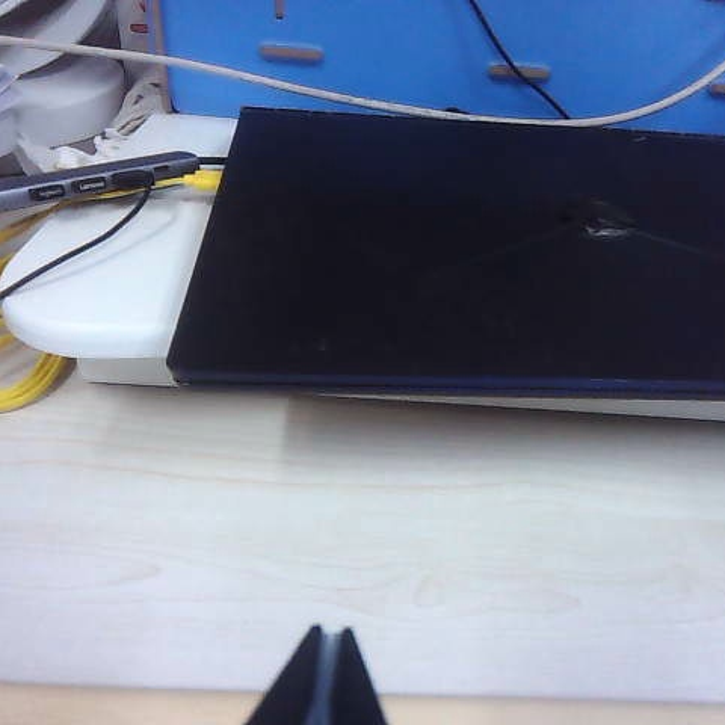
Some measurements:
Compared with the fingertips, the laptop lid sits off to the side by 5 cm right.
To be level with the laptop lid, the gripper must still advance 21 cm.
